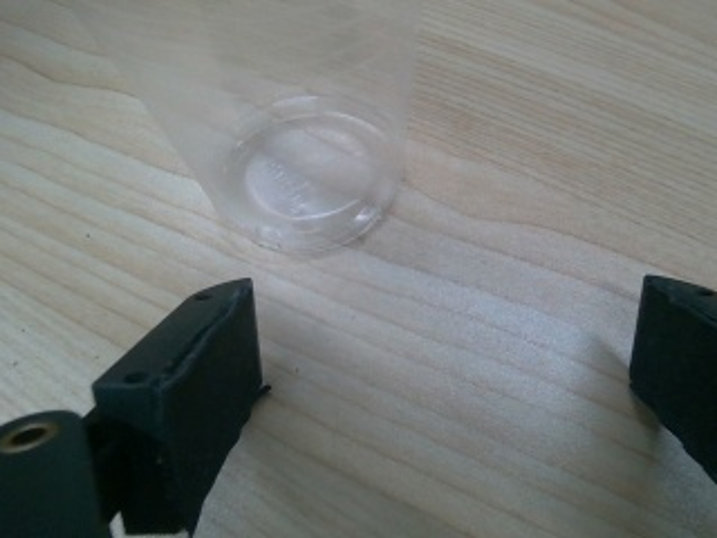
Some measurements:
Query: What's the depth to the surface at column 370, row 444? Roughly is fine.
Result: about 10 centimeters
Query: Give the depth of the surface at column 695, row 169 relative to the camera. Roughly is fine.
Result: about 12 centimeters
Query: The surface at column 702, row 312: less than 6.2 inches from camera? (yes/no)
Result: yes
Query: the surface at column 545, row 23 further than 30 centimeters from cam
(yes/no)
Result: no
